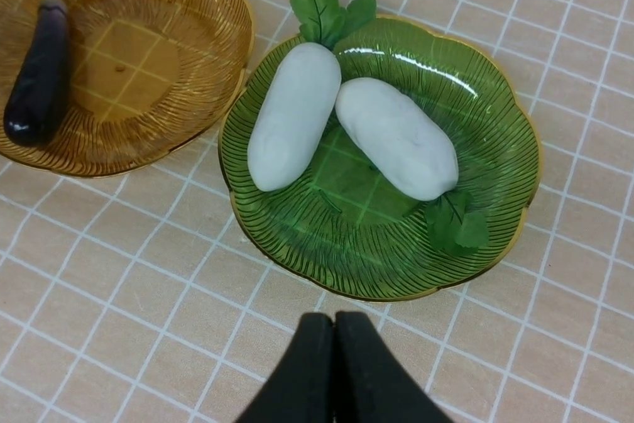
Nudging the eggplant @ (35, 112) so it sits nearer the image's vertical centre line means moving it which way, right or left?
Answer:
right
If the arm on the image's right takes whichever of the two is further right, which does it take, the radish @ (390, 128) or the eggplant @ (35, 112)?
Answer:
the radish
